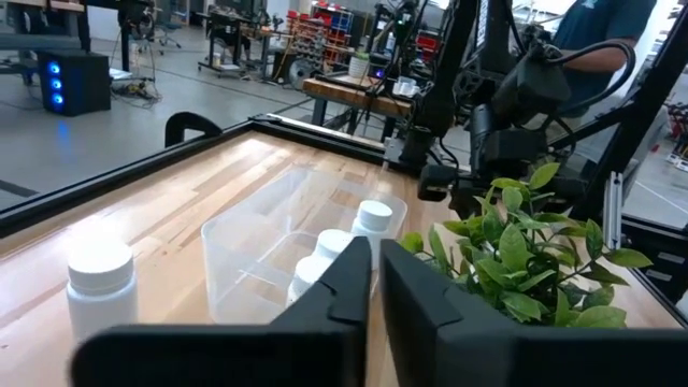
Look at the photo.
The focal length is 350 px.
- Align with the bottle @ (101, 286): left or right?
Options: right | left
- left
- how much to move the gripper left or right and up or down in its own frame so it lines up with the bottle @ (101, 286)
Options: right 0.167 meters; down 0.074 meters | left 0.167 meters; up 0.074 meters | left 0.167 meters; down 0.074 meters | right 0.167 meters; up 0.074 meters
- left 0.167 meters; down 0.074 meters
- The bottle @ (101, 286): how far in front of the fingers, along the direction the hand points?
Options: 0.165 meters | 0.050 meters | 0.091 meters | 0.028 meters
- 0.091 meters
